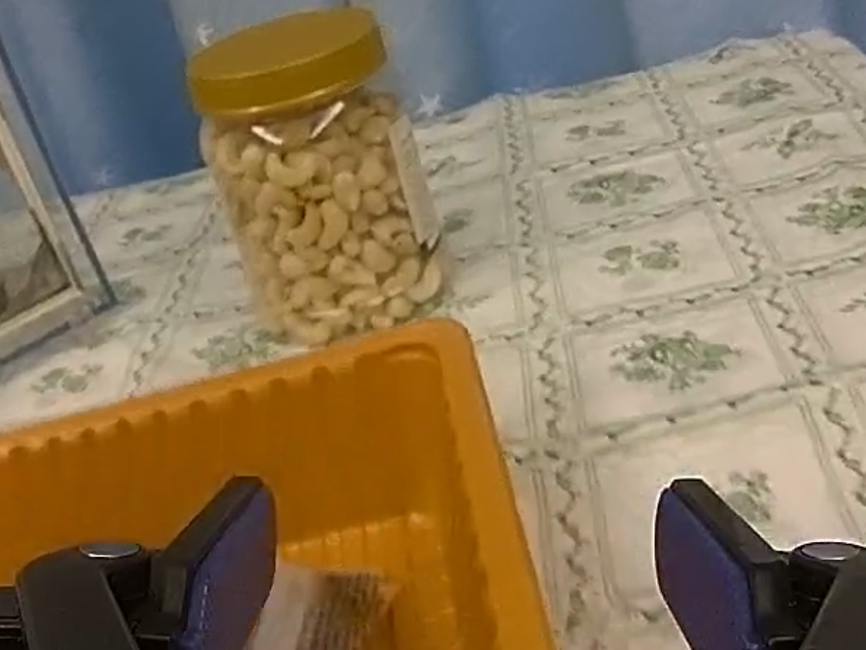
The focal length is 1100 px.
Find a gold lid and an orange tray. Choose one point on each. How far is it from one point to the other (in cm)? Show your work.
Gold lid: at (286, 64), depth ≈ 46.7 cm
Orange tray: at (375, 445), depth ≈ 38.2 cm
Offset in the image plane ≈ 15.6 cm
Depth offset = 46.7 - 38.2 = 8.5 cm
Straight-line distance = sqrt(offset in the image plane^2 + depth offset^2) = sqrt(15.6^2 + 8.5^2) = 17.8 cm
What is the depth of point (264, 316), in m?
0.530
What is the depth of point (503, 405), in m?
0.435
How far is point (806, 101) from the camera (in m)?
0.622
